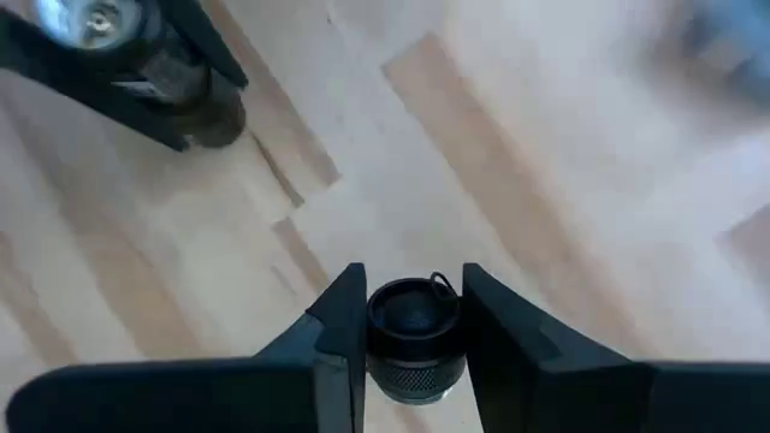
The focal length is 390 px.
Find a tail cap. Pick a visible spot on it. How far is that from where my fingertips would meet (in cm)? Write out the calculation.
Where the fingertips would meet: pixel (420, 283), depth ≈ 10.9 cm
Tail cap: pixel (412, 339), depth ≈ 8.7 cm
Ahead = object depth − fingertip depth = 8.7 − 10.9 = -2.2 cm
Right of the fingertips ≈ -0.4 cm
Down from the fingertips ≈ 0.9 cm
Total distance = √(ahead² + right² + down²) = √((-2.2)² + (-0.4)² + 0.9²) = 2.4 cm
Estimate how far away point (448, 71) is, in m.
0.217
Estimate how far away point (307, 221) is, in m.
0.213
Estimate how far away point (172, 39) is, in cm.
14.1
